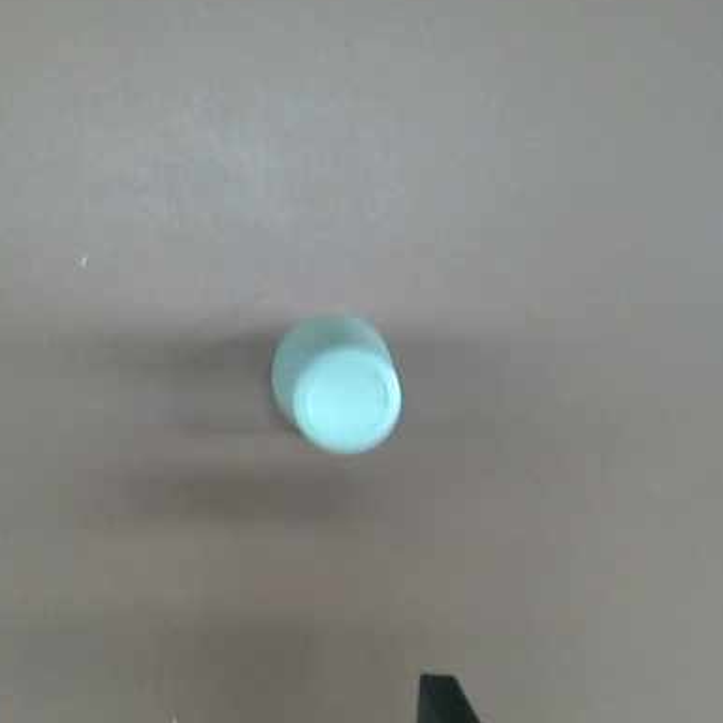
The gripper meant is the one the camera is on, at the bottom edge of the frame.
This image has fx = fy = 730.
[INFO] the pale blue cup at 336,385 offset from fingertips: right by 5.2 centimetres, then up by 5.6 centimetres, then forward by 21.9 centimetres
